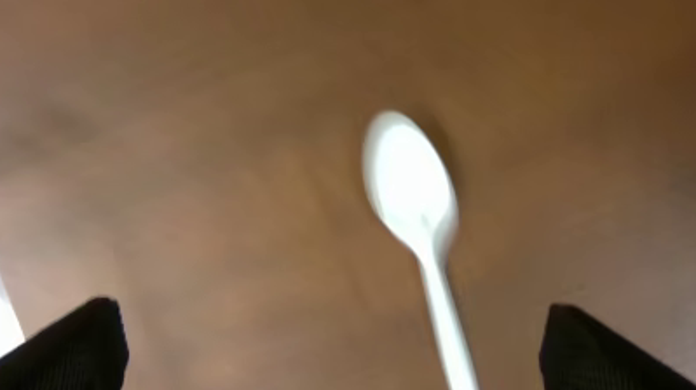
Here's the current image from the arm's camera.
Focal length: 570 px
Prompt: Do you need to move left to be aligned with the white utensil handle?
a) Yes
b) No
Response: b)

Prompt: tcp to the white utensil handle along the approach axis, how far
a) 0.203m
b) 0.136m
Response: b)

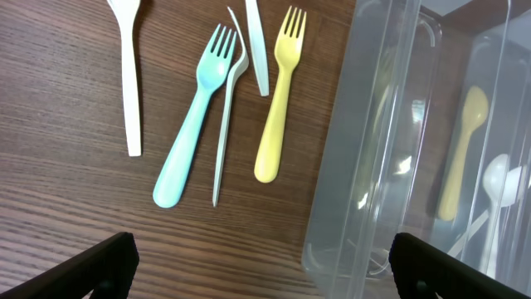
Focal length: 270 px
Prompt: Do you need to move left to be aligned with the teal fork seen at (x=214, y=62)?
a) No
b) Yes
Response: b)

Prompt: tcp to the teal fork seen at (x=214, y=62) along the approach axis, how far
a) 0.098m
b) 0.170m
Response: b)

